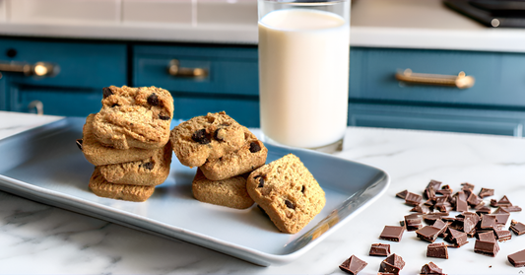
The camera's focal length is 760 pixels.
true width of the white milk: 0.082m
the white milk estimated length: 0.128m
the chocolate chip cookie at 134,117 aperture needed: 0.062m
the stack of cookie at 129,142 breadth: 0.070m
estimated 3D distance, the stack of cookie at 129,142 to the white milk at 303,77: 0.198m
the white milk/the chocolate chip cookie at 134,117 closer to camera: The chocolate chip cookie
